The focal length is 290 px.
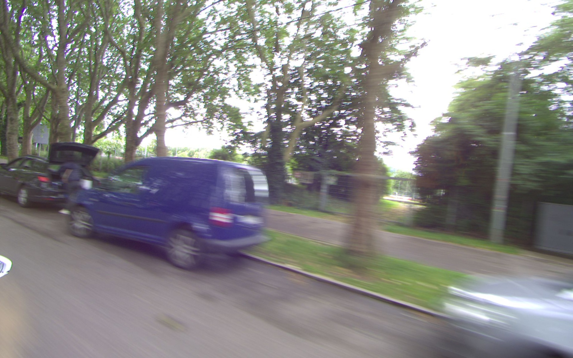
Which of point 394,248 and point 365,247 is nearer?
point 365,247

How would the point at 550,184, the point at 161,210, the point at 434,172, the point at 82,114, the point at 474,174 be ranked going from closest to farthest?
1. the point at 161,210
2. the point at 550,184
3. the point at 434,172
4. the point at 474,174
5. the point at 82,114

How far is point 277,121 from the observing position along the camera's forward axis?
16.3 m

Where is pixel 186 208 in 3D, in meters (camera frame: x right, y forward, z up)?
(-1.67, 4.88, -0.34)

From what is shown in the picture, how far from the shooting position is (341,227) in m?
11.3

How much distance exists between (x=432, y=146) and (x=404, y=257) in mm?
6967

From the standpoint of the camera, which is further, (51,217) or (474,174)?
(474,174)

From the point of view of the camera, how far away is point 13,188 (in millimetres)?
8636

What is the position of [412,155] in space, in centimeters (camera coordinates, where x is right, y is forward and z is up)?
(586, 1384, 143)

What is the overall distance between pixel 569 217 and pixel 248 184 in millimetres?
11288

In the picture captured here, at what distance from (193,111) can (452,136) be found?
23343 millimetres

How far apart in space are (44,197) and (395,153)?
1922cm

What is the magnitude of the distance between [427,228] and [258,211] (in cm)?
1019

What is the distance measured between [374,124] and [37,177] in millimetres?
8992

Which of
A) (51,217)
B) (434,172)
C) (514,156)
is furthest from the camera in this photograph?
(434,172)

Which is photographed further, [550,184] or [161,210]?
[550,184]

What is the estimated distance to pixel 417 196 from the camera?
1400 cm

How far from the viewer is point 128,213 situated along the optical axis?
5336 mm

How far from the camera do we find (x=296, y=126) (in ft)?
59.0

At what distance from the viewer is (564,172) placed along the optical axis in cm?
1016

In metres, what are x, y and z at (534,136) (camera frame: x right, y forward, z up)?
(9.90, 11.83, 1.96)

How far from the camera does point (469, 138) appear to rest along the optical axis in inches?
493

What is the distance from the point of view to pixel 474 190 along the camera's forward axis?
1466 centimetres
